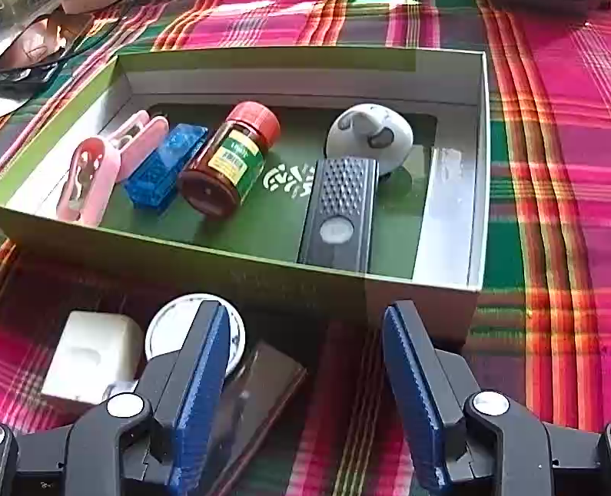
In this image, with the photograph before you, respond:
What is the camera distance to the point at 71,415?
0.169m

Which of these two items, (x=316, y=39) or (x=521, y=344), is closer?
(x=521, y=344)

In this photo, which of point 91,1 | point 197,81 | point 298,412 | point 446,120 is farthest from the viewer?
point 91,1

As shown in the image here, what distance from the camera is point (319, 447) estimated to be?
153 mm

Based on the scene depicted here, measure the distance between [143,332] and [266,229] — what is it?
2.85 inches

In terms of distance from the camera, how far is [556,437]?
7.4 centimetres

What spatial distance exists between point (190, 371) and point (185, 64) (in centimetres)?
24.3

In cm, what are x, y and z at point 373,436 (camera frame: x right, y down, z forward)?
(2.3, 6.5, 15.3)

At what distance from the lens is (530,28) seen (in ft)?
1.004

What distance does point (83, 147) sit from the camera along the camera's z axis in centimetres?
22.5

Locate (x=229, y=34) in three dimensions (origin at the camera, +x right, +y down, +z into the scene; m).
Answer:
(-0.063, -0.174, 0.356)

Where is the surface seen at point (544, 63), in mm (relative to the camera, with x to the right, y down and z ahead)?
(163, -121, 273)

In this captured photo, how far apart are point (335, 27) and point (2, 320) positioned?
1.008 feet

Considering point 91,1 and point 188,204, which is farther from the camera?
point 91,1

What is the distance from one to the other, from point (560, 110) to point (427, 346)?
21.4cm

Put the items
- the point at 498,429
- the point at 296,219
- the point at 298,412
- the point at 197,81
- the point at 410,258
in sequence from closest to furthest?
the point at 498,429
the point at 298,412
the point at 410,258
the point at 296,219
the point at 197,81

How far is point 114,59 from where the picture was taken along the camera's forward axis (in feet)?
0.945

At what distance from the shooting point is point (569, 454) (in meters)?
0.070

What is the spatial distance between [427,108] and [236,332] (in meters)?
0.171

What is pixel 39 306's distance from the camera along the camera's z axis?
208 mm

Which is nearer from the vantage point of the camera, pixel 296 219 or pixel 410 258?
pixel 410 258

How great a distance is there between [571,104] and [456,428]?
0.244 meters

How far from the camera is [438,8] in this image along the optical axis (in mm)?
342
